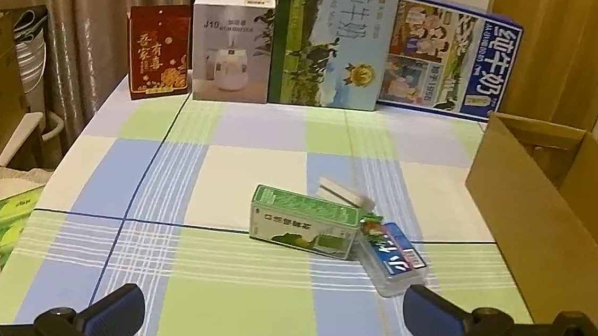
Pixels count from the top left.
Q: A puck slides from the carton seen at (566, 215) horizontally toward the left border of the image. Will it go over the image's central vertical line?
A: yes
Q: To tow the carton seen at (566, 215) toward the nearer side edge of the picture, do you pull it left?
A: no
